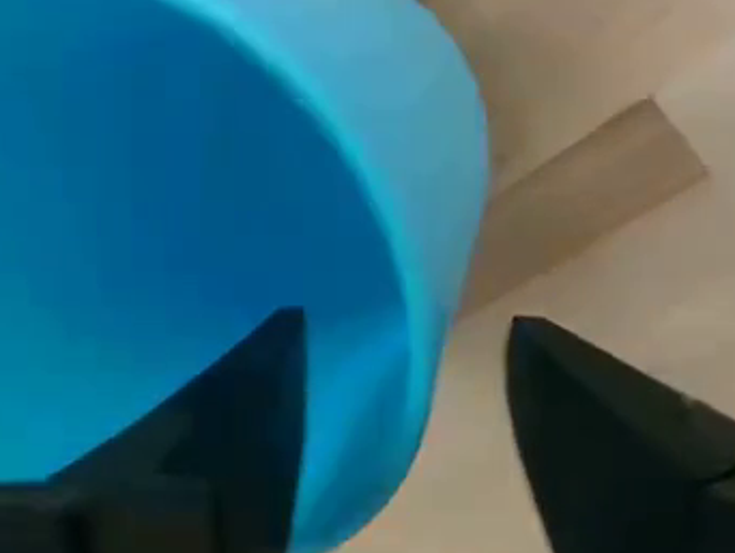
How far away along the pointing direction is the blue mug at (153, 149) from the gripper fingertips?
0.046 meters
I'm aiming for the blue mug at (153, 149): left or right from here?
left
